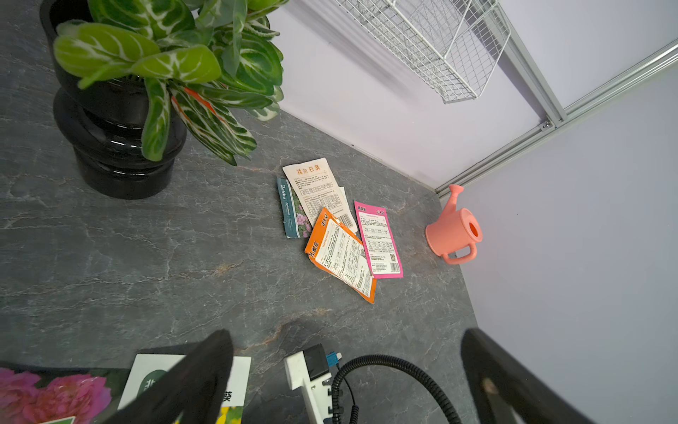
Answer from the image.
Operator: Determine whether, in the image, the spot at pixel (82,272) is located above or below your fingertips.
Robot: Above
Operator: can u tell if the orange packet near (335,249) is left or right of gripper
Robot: Left
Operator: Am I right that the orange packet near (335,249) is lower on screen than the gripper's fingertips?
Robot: Nope
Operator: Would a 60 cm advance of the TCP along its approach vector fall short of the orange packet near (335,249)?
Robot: Nope
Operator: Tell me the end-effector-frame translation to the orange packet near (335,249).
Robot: 1.2 cm to the left, then 18.5 cm down, then 31.5 cm forward
